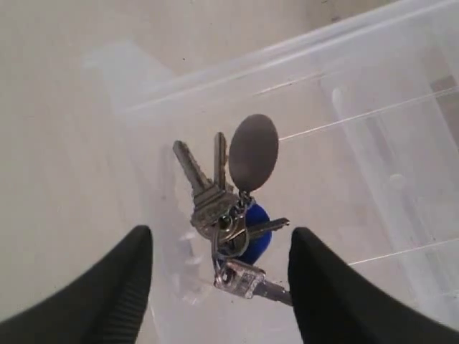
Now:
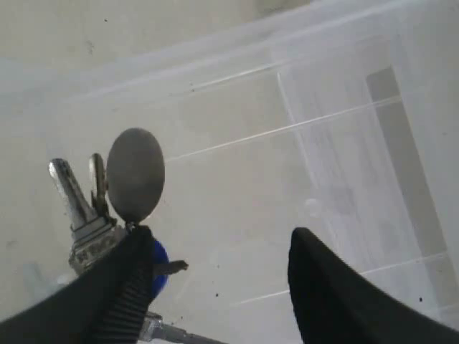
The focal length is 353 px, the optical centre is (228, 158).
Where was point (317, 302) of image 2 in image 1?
on the gripper
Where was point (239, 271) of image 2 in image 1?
hidden
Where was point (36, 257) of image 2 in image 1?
hidden
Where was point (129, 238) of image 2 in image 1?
on the gripper
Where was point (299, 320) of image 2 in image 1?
on the gripper
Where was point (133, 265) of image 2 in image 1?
on the gripper
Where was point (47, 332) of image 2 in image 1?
on the gripper
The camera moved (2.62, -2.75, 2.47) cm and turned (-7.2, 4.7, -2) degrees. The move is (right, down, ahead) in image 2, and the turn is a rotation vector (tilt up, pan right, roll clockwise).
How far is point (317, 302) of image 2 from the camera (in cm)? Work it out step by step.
Same point in image 1: it moves with the camera, so can't triangulate
Depth ≈ 9.1 cm
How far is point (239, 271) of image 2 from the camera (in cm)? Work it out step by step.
Same point in image 1: hidden, so can't triangulate
Depth ≈ 29.1 cm
